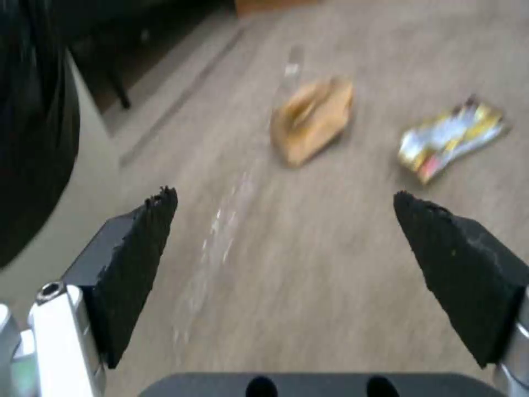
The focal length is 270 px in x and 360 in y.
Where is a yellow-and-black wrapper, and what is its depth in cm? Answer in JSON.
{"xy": [449, 138], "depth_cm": 42.2}
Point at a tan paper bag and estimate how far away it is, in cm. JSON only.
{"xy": [311, 118], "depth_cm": 49.3}
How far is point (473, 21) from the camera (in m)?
0.659
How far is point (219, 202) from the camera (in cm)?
48.7
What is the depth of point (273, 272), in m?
0.372
